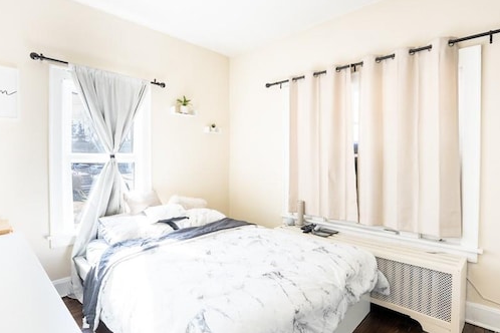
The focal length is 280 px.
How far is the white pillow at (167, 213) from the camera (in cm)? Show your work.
Endpoints: (145, 217), (184, 207)
Actual span: about 36.4 cm
Span in the image = sqrt((184 - 145)^2 + (217 - 207)^2) = 40 px
Depth = focal length * actual span / span in the image = 280 * 36.4 / 40 = 254.8 cm
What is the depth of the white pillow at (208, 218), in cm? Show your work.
Endpoints: (187, 221), (225, 215)
Actual span: about 37.7 cm
Span in the image = sqrt((225 - 187)^2 + (221 - 215)^2) = 38 px
Depth = focal length * actual span / span in the image = 280 * 37.7 / 38 = 277.8 cm
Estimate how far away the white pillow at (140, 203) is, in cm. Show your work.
Endpoints: (126, 202), (160, 202)
Actual span: about 34.4 cm
Span in the image = 160 - 126 = 34 px
Depth = focal length * actual span / span in the image = 280 * 34.4 / 34 = 283.3 cm
